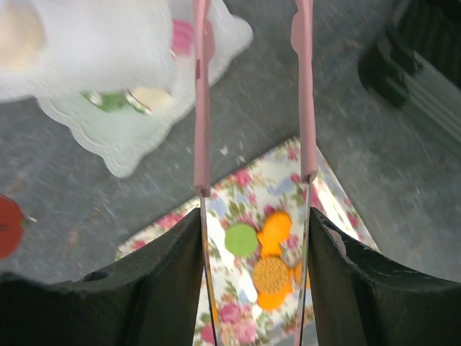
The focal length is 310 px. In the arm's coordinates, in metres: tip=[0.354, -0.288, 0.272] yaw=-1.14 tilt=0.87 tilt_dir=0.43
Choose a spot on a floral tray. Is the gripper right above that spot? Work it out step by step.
Floral tray: pixel (261, 189)
Going straight down, the gripper lands at: (255, 185)
Gap right in the picture ≈ 0.008 m
Gap up in the picture ≈ -0.004 m
Picture right, in the arm's axes = (cos(yaw), sin(yaw)) = (cos(-1.14), sin(-1.14)) = (0.418, -0.909)
Picture up, in the arm's axes = (-sin(yaw), cos(yaw)) = (0.909, 0.418)
Move = gap right × picture right + gap up × picture up = 0.008 × (0.418, -0.909) + (-0.004) × (0.909, 0.418) = (0.000, -0.009) m
Goal = tip + move = (0.354, -0.288) + (0.000, -0.009) = (0.354, -0.297) m
Distance to move = √(0.000² + (-0.009)²) = 0.009 m
Lined up (within 0.02 m)? 0.009 < 0.02, so yes
